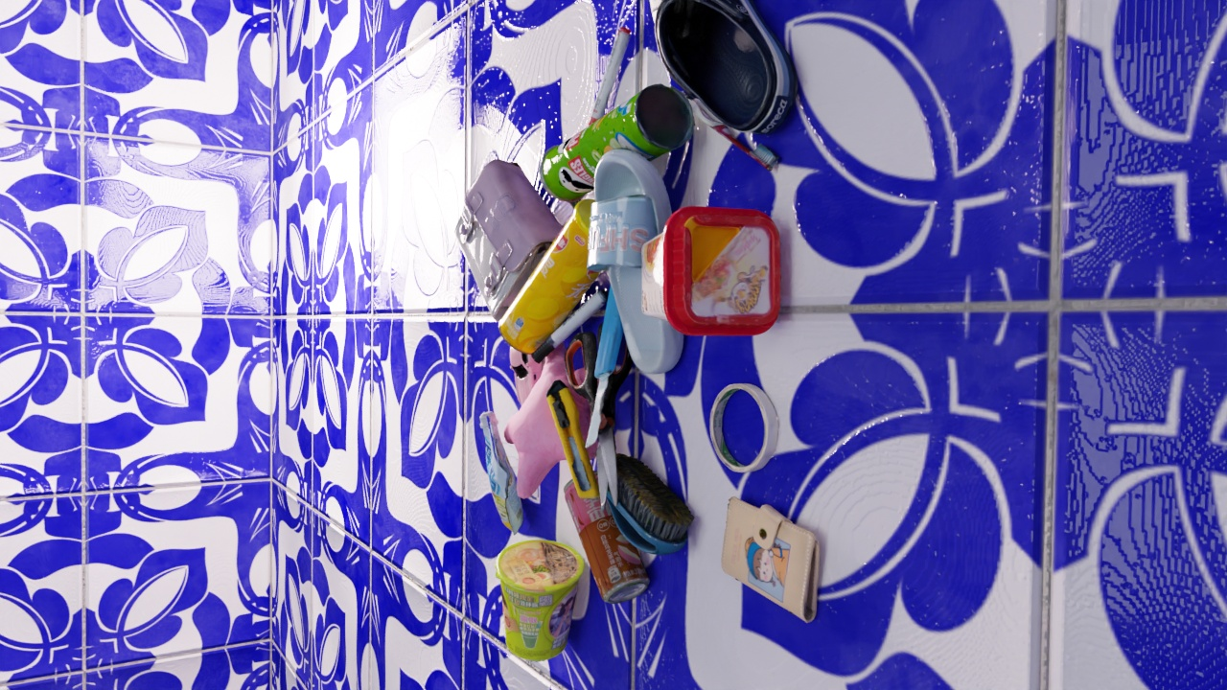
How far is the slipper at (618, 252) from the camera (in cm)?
93.2
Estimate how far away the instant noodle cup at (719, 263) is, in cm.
83.5
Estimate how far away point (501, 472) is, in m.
1.174
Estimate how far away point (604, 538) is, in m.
0.994
